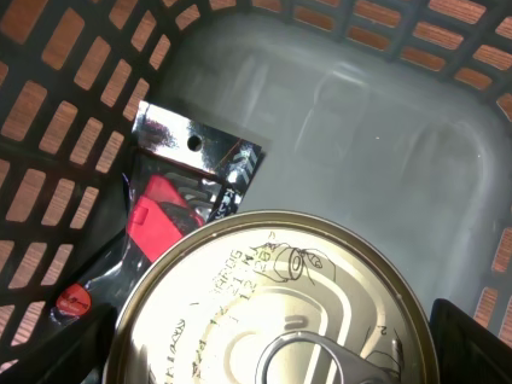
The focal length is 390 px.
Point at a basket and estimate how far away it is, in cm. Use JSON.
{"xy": [510, 52], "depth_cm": 20.8}
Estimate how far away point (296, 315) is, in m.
0.083
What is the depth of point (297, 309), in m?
0.084
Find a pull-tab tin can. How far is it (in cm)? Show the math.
Pixel: (271, 274)
Edge pixels: (126, 306), (419, 306)
Apparent size = 419 - 126 = 293 px
True size ≈ 6.4 cm
Depth = focal length · true size / apparent size = 390 · 6.4 / 293 = 8.5 cm
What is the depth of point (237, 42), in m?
0.263
